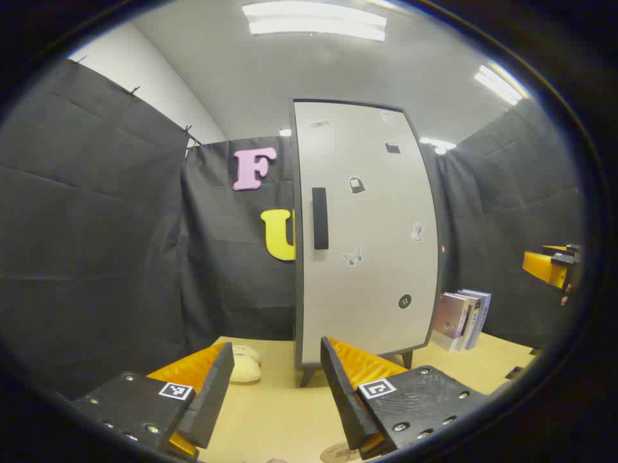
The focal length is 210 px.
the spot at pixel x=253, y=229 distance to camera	1033 millimetres
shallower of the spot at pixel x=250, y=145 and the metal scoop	not found
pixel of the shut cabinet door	x=366, y=231
